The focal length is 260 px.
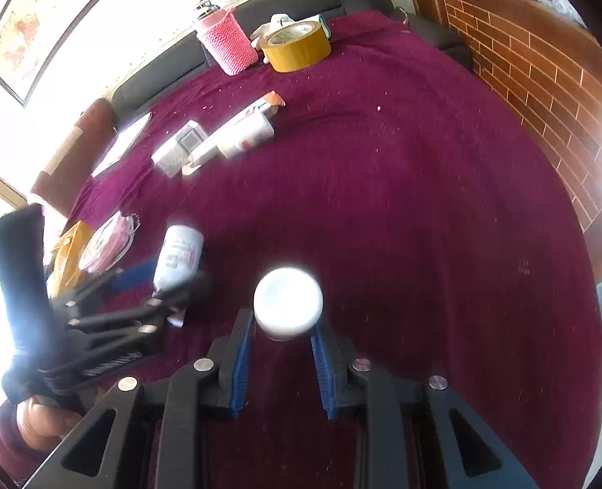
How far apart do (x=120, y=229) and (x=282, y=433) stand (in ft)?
0.92

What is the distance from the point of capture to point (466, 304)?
0.389 ft

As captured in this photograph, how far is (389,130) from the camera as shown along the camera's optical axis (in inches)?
7.83

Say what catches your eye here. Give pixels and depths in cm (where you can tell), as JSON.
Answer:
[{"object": "wooden brick-pattern wall", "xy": [542, 89]}, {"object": "small pale bottle", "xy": [288, 302], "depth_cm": 10.8}]

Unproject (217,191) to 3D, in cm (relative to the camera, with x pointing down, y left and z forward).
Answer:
(-5.4, 8.3, 24.4)

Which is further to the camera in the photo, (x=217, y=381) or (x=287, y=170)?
(x=287, y=170)

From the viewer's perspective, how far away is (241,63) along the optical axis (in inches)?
15.57

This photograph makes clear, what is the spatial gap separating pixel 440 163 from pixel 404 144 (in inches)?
1.40

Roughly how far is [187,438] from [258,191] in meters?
0.20

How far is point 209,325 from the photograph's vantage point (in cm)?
17.4

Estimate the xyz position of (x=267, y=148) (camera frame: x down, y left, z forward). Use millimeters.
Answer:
(-99, 33, 247)

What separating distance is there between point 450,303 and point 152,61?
1.85m

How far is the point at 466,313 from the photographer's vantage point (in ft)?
0.38

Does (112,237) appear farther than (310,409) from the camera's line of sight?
Yes

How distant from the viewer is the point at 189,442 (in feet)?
0.14

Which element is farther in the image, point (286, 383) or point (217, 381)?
point (286, 383)

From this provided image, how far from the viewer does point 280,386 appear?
0.14 meters

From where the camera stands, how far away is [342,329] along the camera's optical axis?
0.14 meters
